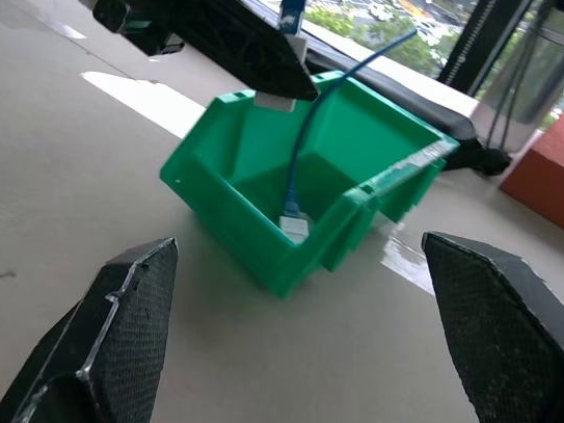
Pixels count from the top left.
Between the spot at (559, 150) and the spot at (235, 64), which is further from where the shot was taken?
A. the spot at (235, 64)
B. the spot at (559, 150)
-> B
Which is nearer in depth, the spot at (528, 191) or the spot at (334, 355)?
A. the spot at (528, 191)
B. the spot at (334, 355)
-> B
Is it the spot at (483, 38) or the spot at (288, 252) that's farther from the camera?
A. the spot at (483, 38)
B. the spot at (288, 252)
-> A
Estimate the camera's range to the spot at (247, 174).
A. 0.327 meters
B. 0.176 meters
-> A
